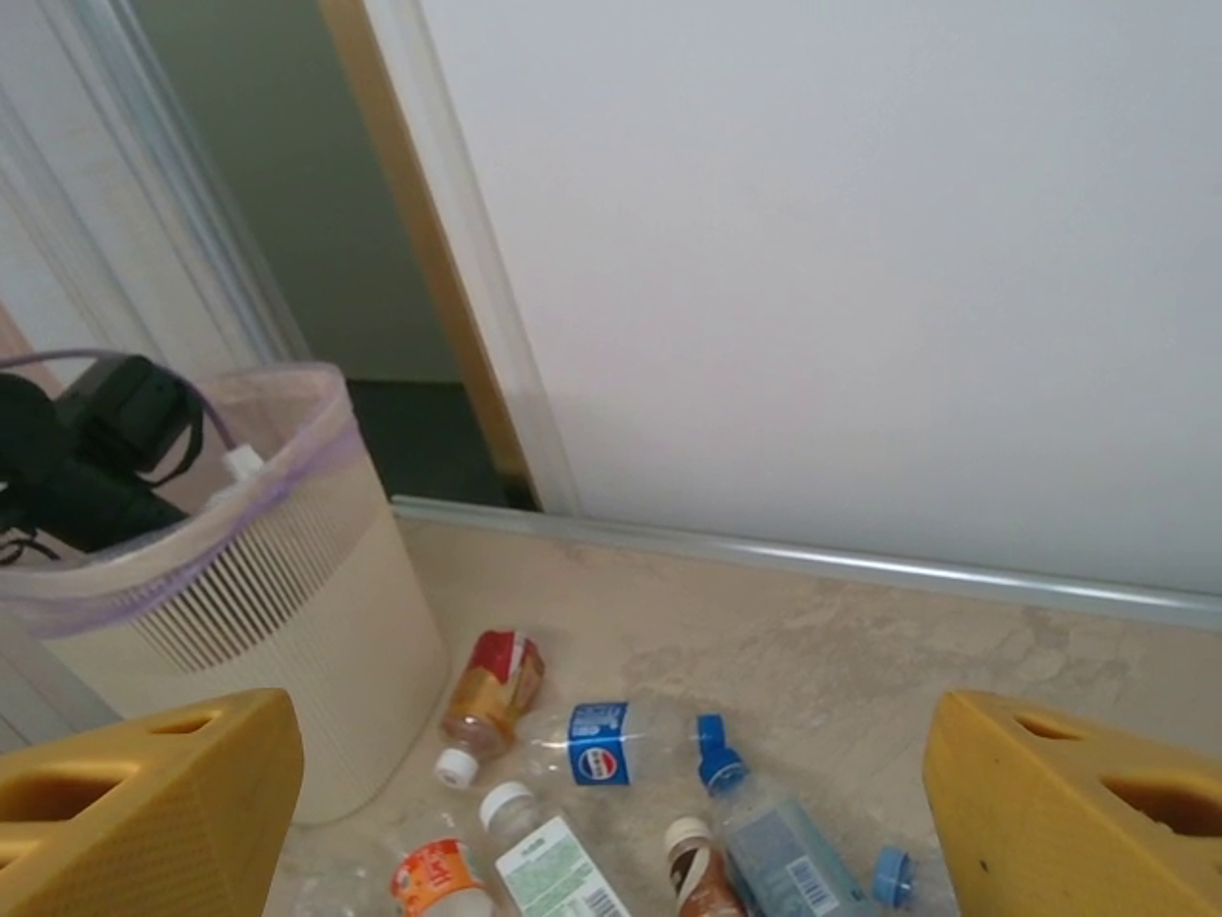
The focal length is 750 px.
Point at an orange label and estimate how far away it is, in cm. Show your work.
Position in the image: (499, 686)
Edges: (482, 719), (522, 634)
Size in the image = sqrt((522 - 482)^2 + (719 - 634)^2) = 94 px
True size ≈ 7.9 cm
Distance from the camera = focal length * true size / size in the image = 750 * 7.9 / 94 = 63.0 cm
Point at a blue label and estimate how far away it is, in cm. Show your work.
Position in the image: (596, 726)
Edges: (599, 703), (599, 784)
Size in the image = 784 - 703 = 81 px
True size ≈ 5.7 cm
Distance from the camera = focal length * true size / size in the image = 750 * 5.7 / 81 = 52.8 cm
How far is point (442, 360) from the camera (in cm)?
308.9
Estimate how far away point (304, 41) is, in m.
2.46
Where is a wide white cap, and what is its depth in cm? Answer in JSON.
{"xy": [684, 830], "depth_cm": 50.2}
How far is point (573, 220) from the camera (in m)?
0.73
